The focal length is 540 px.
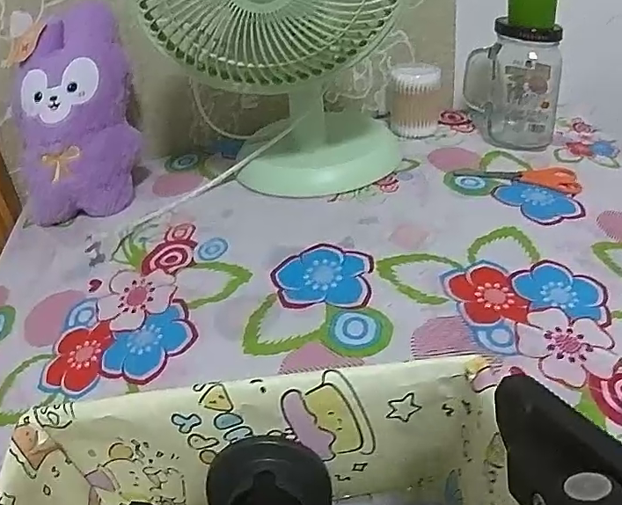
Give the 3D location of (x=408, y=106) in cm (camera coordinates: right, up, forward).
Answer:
(10.5, 16.7, 58.8)

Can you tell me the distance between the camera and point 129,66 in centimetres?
52.5

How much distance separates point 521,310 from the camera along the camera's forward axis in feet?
1.166

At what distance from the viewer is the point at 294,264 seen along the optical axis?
426mm

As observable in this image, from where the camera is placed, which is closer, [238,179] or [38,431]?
[38,431]

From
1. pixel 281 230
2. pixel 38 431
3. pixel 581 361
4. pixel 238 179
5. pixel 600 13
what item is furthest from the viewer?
pixel 600 13

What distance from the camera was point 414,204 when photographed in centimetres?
48.2

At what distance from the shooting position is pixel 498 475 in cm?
16.1

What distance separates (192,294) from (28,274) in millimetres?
194

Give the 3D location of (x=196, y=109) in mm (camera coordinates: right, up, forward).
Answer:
(-137, 172, 619)

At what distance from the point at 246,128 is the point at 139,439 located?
1.616 feet

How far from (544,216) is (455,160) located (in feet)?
0.428

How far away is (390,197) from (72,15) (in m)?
0.394

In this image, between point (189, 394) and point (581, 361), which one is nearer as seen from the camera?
point (189, 394)

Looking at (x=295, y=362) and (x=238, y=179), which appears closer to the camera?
(x=295, y=362)

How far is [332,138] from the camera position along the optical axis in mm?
561

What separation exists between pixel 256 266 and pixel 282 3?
20.5cm

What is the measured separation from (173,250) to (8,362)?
0.564ft

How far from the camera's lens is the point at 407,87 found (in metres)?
0.575

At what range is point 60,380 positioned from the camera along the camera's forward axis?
353 millimetres

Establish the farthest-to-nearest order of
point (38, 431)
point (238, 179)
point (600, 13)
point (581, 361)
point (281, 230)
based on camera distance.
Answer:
point (600, 13)
point (238, 179)
point (281, 230)
point (581, 361)
point (38, 431)

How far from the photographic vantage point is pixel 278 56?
405 mm

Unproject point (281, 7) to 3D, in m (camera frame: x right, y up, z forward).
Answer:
(-0.025, 0.182, 0.371)
